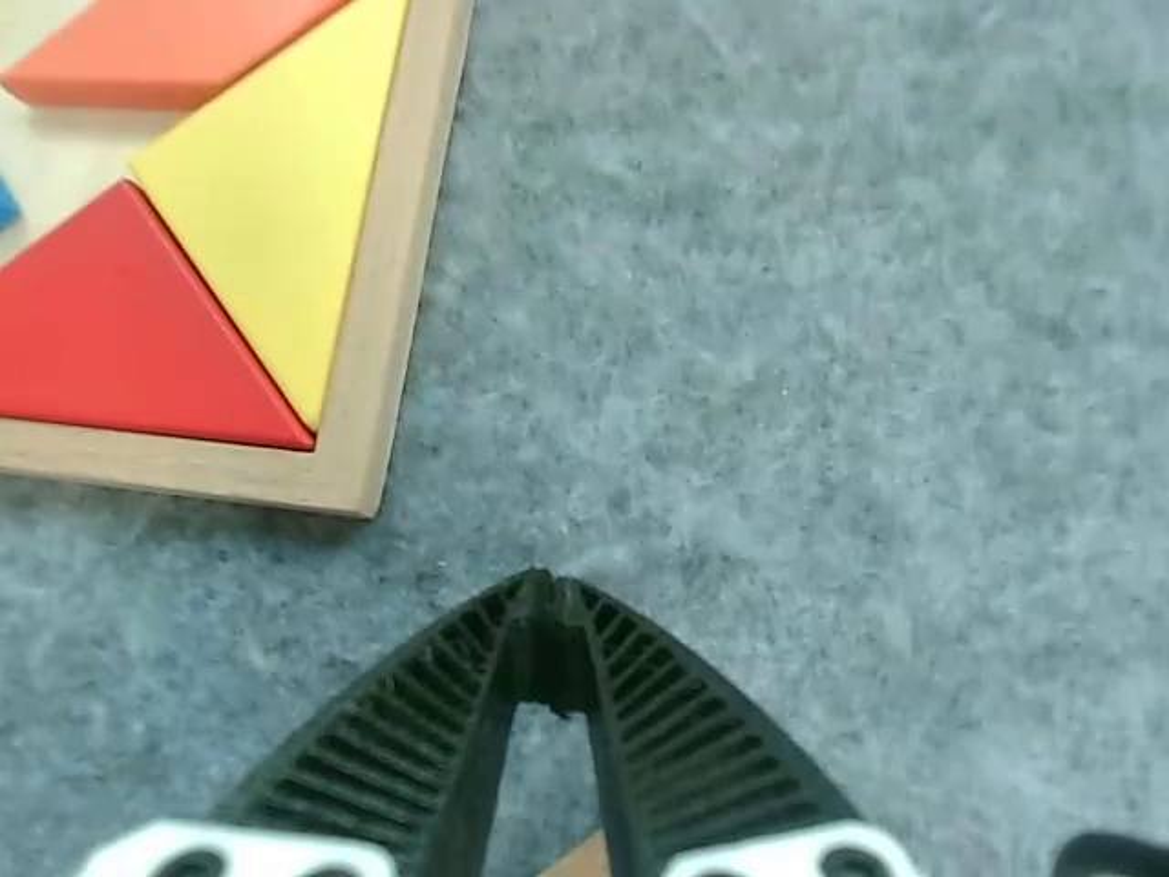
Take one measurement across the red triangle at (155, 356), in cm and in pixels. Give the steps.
Real span ~ 3.5 cm
Edges: (60, 423), (221, 310)
Span in the image = sqrt((221 - 60)**2 + (423 - 310)**2) = 197 px
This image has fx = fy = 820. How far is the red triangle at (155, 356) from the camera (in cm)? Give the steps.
Depth = focal length * real span / span in the image = 820 * 3.5 / 197 = 14.6 cm
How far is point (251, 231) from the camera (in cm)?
15.3
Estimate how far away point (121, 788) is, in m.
0.141
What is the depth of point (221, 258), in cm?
15.2
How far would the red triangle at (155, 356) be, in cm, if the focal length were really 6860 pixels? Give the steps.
Depth = focal length * real span / span in the image = 6860 * 3.5 / 197 = 121.9 cm
